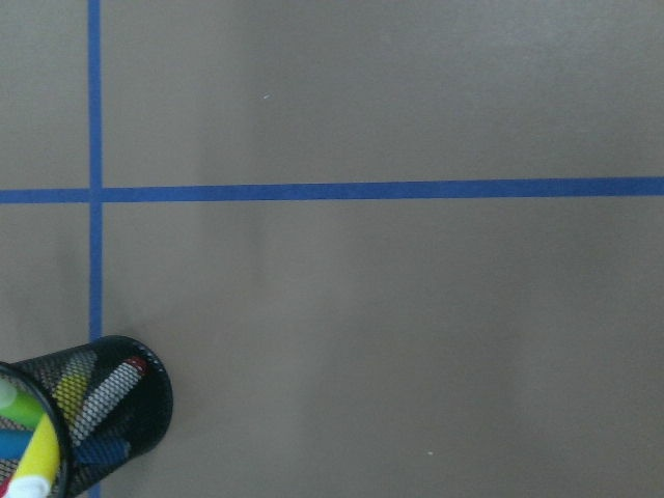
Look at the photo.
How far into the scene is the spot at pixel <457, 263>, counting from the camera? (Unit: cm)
27.6cm

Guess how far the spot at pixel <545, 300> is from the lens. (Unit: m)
0.265m

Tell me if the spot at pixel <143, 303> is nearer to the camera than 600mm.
yes

